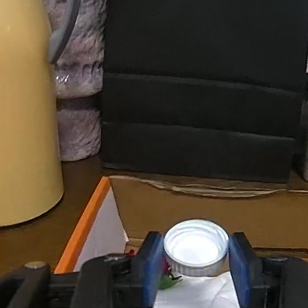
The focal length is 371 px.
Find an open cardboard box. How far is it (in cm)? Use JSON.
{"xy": [246, 218], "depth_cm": 32.7}
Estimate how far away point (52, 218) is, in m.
0.369
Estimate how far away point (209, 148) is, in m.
0.476
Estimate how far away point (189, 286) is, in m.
0.231
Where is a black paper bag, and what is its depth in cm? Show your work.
Position in the image: (206, 44)
Endpoints: (104, 44), (307, 61)
Span in the image = √((307 − 104)² + (61 − 44)²) = 204 px
Physical span ≈ 25.2 cm
Depth = focal length × physical span / span in the image = 371 × 25.2 / 204 = 45.8 cm
